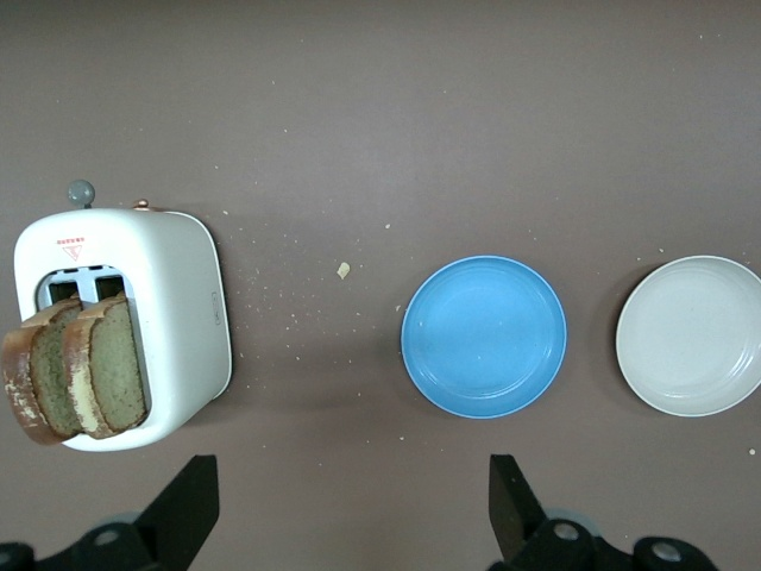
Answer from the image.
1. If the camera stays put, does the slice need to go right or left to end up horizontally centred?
right
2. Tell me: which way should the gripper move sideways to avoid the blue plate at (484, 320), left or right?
left
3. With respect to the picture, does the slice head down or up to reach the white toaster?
up
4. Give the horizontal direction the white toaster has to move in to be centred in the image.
right
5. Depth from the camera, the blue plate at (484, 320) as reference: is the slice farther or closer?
closer
